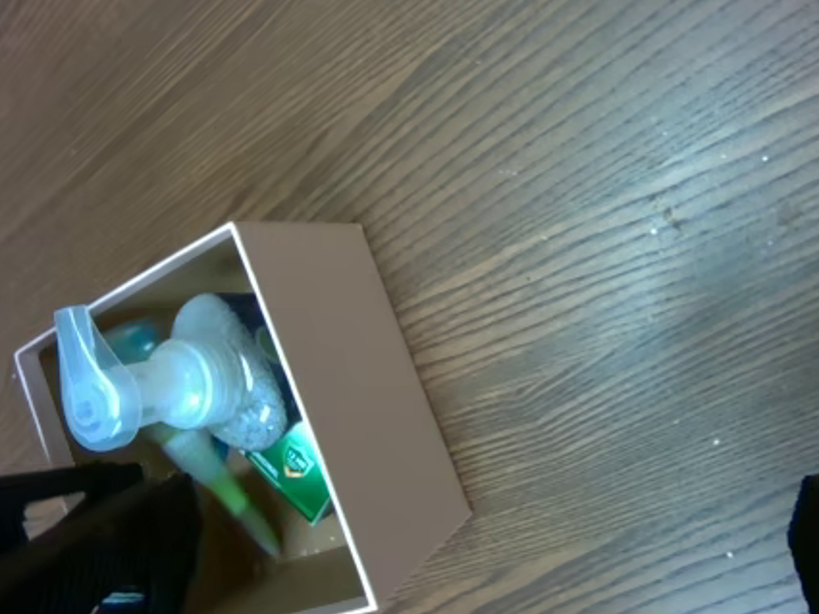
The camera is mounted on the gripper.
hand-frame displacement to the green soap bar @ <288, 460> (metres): 0.121 to the left, 0.183 down, 0.225 forward
